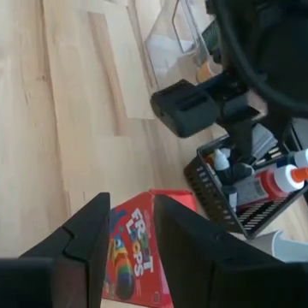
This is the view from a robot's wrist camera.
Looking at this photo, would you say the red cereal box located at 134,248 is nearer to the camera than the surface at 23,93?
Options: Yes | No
Yes
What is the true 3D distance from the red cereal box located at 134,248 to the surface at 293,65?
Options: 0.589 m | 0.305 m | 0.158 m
0.158 m
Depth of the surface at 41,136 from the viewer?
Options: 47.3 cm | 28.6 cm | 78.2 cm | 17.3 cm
28.6 cm
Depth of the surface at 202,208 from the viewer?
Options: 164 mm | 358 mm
358 mm
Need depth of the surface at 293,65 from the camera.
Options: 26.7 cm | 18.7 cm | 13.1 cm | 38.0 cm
18.7 cm
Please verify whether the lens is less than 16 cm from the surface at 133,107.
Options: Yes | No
No
